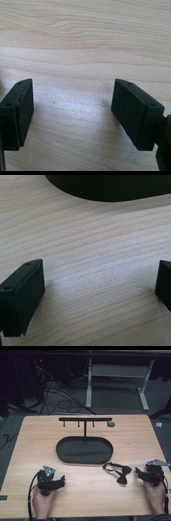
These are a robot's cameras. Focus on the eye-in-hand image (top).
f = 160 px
[request] How far is the spot at column 63, row 8 from me, looking through this camera? Tell me briefly.
[reply] 0.161 metres from the camera.
[request] How far is the spot at column 125, row 70 from me, looking through this camera? Tell me briefly.
[reply] 0.133 metres from the camera.
[request] How far is the spot at column 15, row 36 from me, looking through this camera? Tell me briefly.
[reply] 0.134 metres from the camera.
